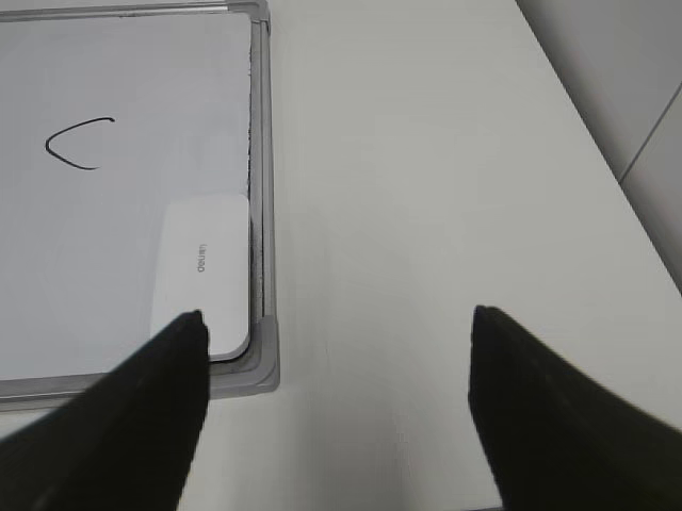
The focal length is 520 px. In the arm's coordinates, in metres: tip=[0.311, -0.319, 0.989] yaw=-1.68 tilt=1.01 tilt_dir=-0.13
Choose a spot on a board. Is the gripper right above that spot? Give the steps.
Board: pixel (203, 117)
Going straight down, the gripper lands at: (320, 488)
Error right in the picture ≈ -0.107 m
Error up in the picture ≈ 0.310 m
Picture right, in the arm's axes = (cos(yaw), sin(yaw)) = (cos(-1.68), sin(-1.68)) = (-0.109, -0.994)
Picture up, in the arm's axes = (-sin(yaw), cos(yaw)) = (0.994, -0.109)
Move = error right × picture right + error up × picture up = -0.107 × (-0.109, -0.994) + 0.310 × (0.994, -0.109) = (0.320, 0.073) m
Goal = tip + move = (0.311, -0.319) + (0.320, 0.073) = (0.631, -0.246) m
Distance to move = √(0.320² + 0.073²) = 0.328 m
Lined up (within 0.02 m)? 0.328 ≥ 0.02, so no
